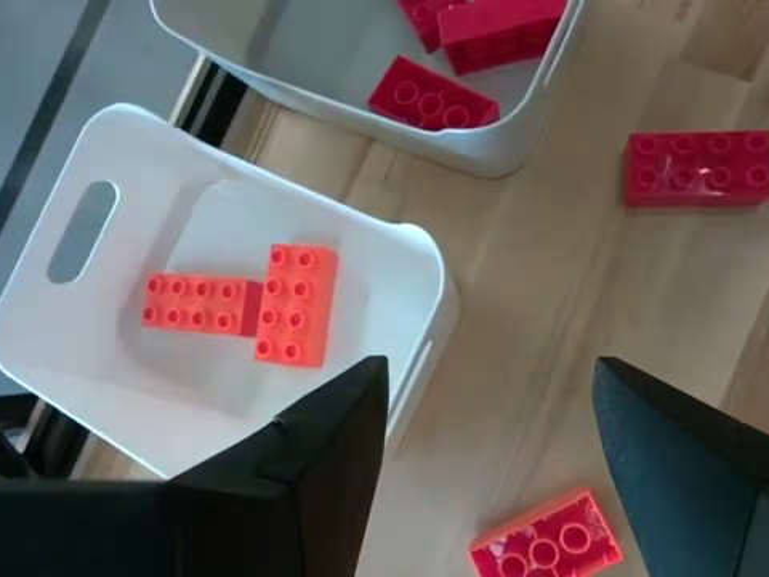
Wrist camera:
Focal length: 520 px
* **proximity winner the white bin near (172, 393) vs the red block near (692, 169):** The red block.
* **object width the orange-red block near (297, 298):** 3.6cm.
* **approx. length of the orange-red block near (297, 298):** 6.1cm.
